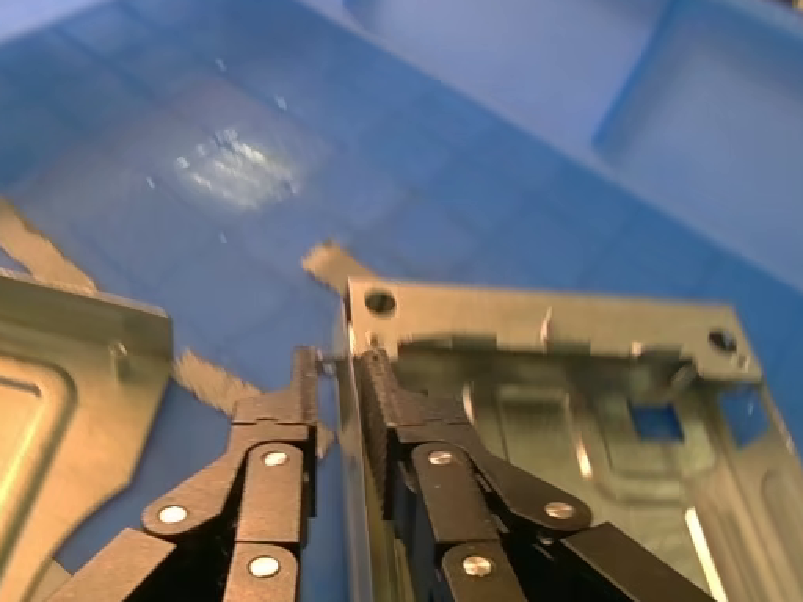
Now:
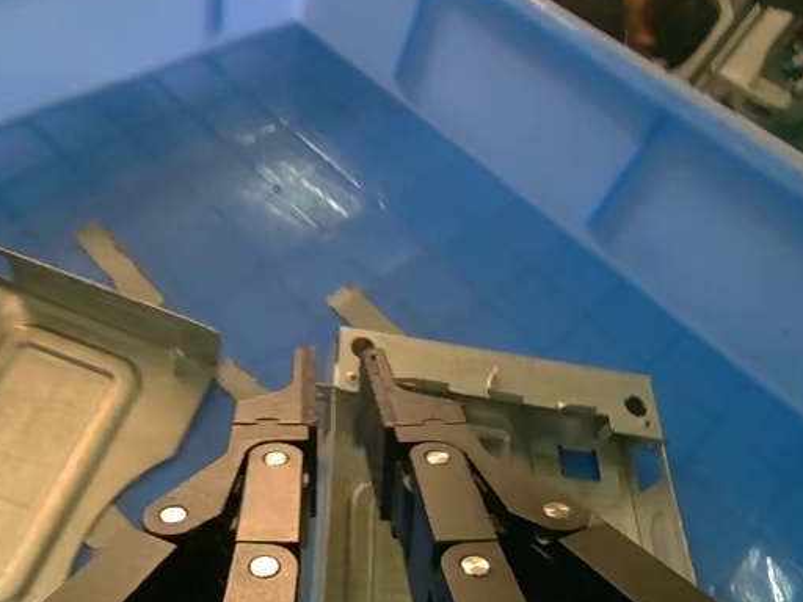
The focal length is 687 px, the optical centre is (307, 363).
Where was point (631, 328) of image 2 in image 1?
[660, 259]
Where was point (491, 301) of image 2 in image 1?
[496, 246]
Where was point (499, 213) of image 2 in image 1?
[487, 146]
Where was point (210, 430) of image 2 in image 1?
[174, 445]
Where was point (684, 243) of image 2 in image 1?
[712, 151]
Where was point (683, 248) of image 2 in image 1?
[710, 157]
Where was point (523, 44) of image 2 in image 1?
out of view
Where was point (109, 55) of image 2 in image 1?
out of view
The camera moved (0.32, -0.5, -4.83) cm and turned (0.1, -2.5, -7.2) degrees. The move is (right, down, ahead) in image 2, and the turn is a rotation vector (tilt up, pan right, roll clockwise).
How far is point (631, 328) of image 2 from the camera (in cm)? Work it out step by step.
Match in image 1: (660, 259)
Lens distortion: small
Without the rotation = (660, 259) rotated by (-0.1, 2.5, 7.2) degrees = (709, 306)
Shift in x = 709 − 631 = 78 px
Pixels from centre = 709 − 307 = 402 px
Depth = (focal length × move right − pixels from centre × move ahead) ÷ shift = (687 × 0.32 − 402 × (-4.83)) ÷ 78 = (219.84 − (-1941.66)) ÷ 78 = 2161.5 ÷ 78 = 27.7 cm
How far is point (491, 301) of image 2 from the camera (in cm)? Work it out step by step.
Match in image 1: (496, 246)
Lens distortion: small
Without the rotation = (496, 246) rotated by (-0.1, 2.5, 7.2) degrees = (542, 272)
Shift in x = 542 − 491 = 51 px
Pixels from centre = 542 − 307 = 235 px
Depth = (focal length × move right − pixels from centre × move ahead) ÷ shift = (687 × 0.32 − 235 × (-4.83)) ÷ 51 = (219.84 − (-1135.05)) ÷ 51 = 1354.89 ÷ 51 = 26.6 cm
